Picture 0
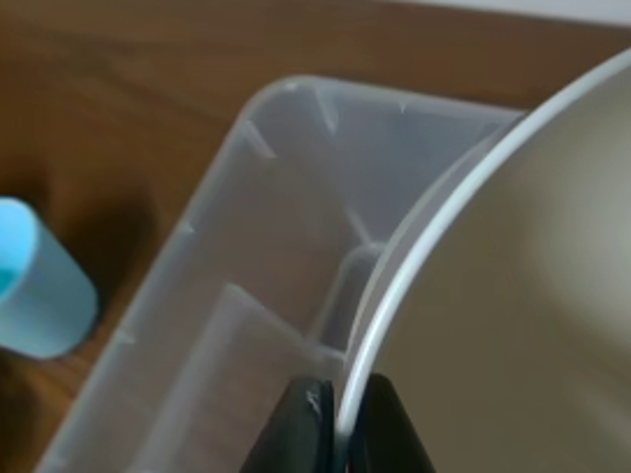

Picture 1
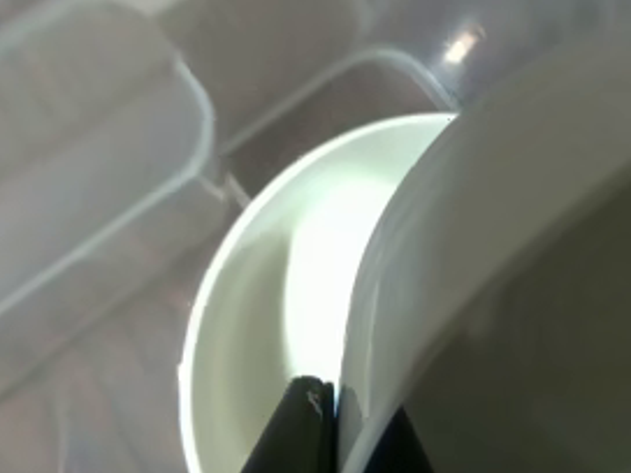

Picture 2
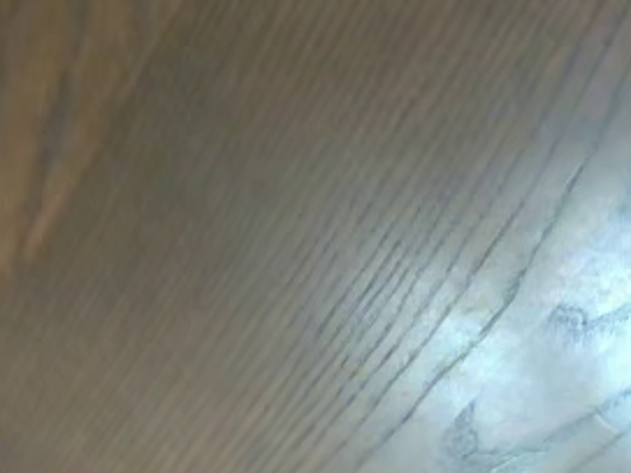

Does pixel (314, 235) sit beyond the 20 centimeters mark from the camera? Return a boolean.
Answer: True
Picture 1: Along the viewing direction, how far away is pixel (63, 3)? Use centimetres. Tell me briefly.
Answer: Estimated at 21.4 centimeters.
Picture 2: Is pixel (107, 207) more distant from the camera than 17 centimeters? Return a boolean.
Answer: True
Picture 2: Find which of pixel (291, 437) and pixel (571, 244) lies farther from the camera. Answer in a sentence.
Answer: I think pixel (291, 437).
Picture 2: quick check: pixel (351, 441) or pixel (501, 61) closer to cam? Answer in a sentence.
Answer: Pixel (501, 61) is nearer.
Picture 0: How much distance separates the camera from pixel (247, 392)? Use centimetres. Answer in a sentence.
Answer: It's 35.8 centimeters away.
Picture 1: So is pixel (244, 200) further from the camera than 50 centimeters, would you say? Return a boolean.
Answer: False
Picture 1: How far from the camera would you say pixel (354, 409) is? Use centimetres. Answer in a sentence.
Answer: It's about 8.0 centimeters away.
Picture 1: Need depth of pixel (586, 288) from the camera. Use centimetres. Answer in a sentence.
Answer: That's 12.9 centimeters.
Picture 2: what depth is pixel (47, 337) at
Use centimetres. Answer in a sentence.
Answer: I'd say 31.6 centimeters.
